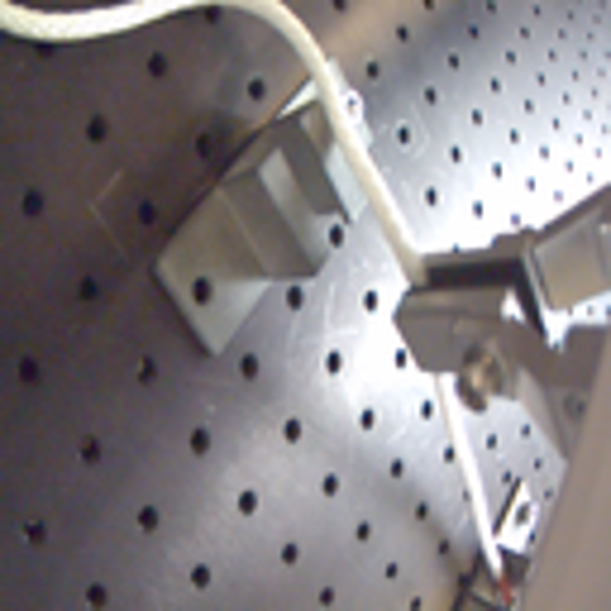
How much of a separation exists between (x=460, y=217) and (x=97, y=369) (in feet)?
0.53

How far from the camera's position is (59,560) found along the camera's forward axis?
0.411 feet

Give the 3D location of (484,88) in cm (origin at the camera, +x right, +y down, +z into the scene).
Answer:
(8.6, -8.2, 22.9)

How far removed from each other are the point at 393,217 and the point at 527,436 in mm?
171

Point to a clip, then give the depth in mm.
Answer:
(245, 226), 151 mm

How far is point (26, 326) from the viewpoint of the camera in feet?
0.40

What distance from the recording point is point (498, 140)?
23.6 centimetres

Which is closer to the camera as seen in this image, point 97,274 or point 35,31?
point 35,31

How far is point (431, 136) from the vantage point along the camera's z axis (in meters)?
0.21

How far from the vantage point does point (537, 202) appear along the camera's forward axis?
0.26m

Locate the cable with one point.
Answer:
(350, 131)

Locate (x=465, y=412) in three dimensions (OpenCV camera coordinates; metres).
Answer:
(0.072, 0.036, 0.225)

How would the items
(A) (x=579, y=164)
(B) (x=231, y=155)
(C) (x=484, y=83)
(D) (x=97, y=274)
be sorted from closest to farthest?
(D) (x=97, y=274) < (B) (x=231, y=155) < (C) (x=484, y=83) < (A) (x=579, y=164)

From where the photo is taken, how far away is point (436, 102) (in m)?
0.21

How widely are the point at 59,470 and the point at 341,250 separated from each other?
10.9 cm

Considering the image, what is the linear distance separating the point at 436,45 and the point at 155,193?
138 mm

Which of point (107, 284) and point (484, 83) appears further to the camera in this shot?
point (484, 83)

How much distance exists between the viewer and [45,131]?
0.12 meters

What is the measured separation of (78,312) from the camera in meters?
0.13
